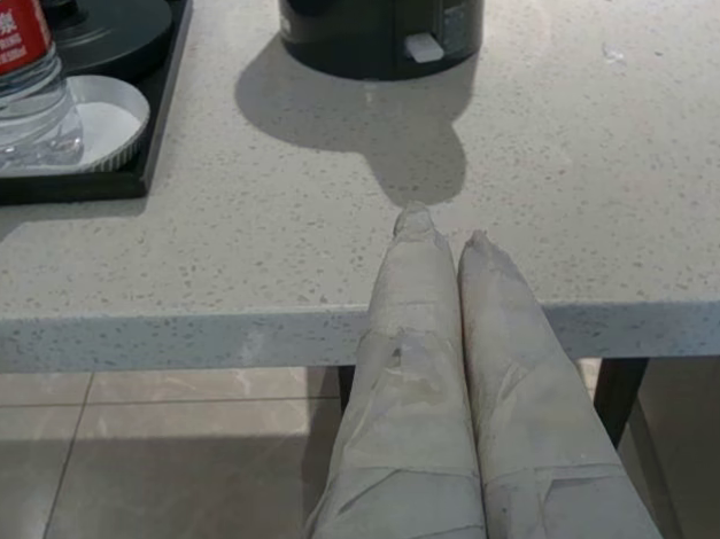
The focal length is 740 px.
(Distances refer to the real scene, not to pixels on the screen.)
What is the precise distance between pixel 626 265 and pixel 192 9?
337mm

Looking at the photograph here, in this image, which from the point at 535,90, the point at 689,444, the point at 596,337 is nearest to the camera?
the point at 596,337

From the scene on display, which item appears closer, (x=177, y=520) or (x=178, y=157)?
(x=178, y=157)

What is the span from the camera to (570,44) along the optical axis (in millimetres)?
439

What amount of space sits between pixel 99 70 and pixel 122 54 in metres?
0.017

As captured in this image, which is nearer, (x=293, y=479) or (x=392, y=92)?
(x=392, y=92)

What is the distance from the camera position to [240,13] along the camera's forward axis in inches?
19.33

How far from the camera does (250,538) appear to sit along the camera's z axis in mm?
1148

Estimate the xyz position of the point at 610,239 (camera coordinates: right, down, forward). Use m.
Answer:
(0.107, -0.013, 0.314)

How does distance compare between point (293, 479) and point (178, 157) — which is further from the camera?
point (293, 479)

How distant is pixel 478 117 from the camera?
389 millimetres

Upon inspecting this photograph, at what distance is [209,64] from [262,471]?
36.00 inches

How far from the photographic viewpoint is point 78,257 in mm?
324

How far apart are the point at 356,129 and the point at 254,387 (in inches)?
40.73

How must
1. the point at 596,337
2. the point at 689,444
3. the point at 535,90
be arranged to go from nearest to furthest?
the point at 596,337, the point at 535,90, the point at 689,444

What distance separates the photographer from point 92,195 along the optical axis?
0.354 meters

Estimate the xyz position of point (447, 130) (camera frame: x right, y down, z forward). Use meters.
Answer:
(0.045, -0.071, 0.382)

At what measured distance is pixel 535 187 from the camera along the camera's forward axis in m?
0.342

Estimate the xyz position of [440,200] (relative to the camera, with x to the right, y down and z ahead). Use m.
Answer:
(0.037, -0.032, 0.340)

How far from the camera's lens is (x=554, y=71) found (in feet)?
1.373

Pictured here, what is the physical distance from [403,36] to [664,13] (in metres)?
0.176

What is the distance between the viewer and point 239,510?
3.876 feet

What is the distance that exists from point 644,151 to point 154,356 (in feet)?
0.811
